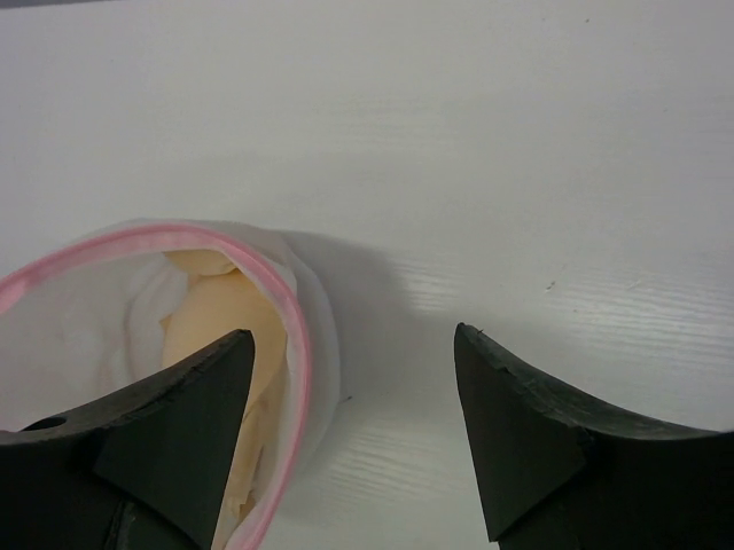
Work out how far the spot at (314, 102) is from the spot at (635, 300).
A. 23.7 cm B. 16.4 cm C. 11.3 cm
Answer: A
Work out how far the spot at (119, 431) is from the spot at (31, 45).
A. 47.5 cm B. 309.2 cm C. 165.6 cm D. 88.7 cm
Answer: A
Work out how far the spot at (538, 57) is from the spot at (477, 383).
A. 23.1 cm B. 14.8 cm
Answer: A
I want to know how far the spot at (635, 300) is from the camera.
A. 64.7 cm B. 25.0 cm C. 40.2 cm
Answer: B
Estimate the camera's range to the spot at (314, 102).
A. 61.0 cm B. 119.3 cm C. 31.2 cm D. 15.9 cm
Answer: C
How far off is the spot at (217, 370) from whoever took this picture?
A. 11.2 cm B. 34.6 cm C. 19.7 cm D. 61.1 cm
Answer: A
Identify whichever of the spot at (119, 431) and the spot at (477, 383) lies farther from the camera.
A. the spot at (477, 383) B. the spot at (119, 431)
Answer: A
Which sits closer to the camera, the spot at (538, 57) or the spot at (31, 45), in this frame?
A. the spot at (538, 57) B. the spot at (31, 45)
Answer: A
